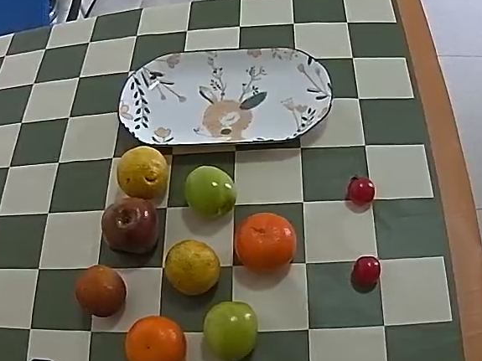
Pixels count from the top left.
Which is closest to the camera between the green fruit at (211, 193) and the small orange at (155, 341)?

The small orange is closer to the camera.

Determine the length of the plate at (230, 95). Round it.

close to 27 cm

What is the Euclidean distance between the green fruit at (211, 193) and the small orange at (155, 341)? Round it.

About 17 cm apart.

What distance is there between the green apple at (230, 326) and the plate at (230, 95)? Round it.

It's about 31 cm.

